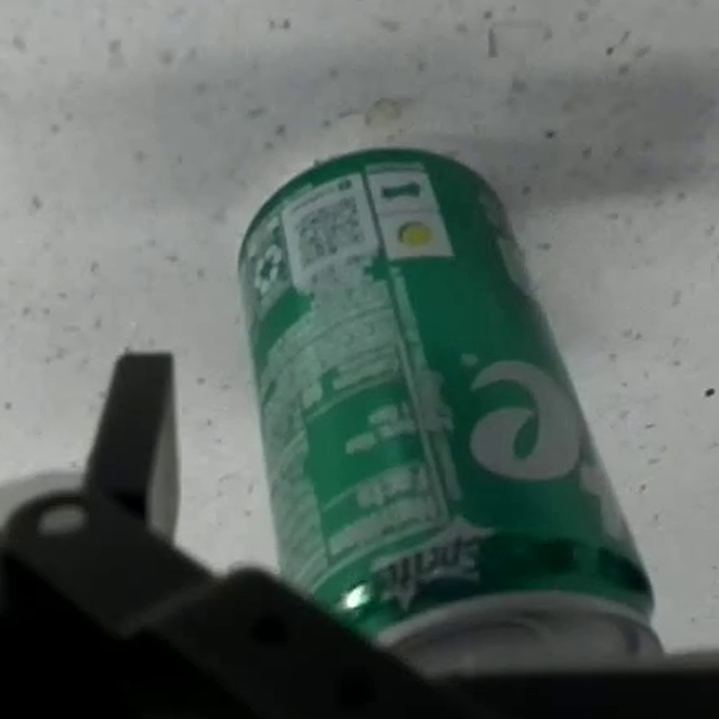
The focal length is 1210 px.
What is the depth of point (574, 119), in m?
0.241
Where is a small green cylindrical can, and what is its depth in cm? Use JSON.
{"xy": [455, 539], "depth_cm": 17.1}
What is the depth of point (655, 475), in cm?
33.0
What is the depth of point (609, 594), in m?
0.172
